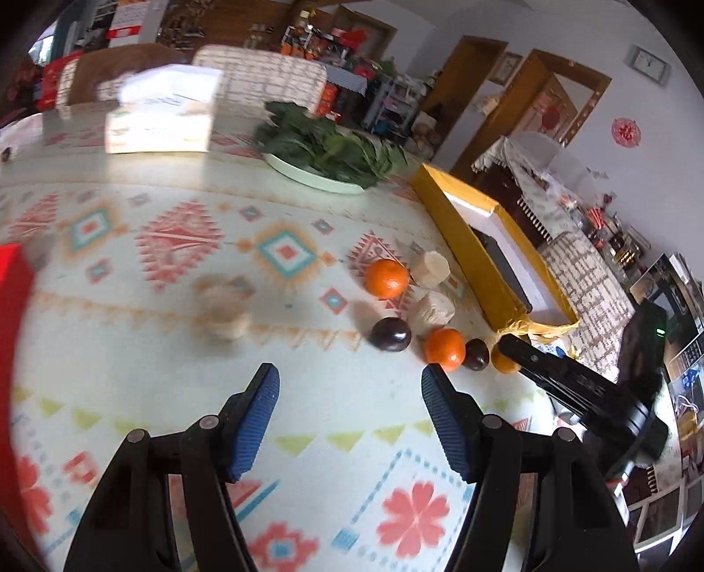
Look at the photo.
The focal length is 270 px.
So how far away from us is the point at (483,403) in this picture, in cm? 20.0
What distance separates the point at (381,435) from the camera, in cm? 15.2
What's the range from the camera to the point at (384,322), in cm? 18.3
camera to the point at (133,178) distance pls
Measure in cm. 19.1
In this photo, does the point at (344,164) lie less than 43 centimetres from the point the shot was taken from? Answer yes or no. Yes
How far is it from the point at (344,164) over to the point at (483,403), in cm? 27.9
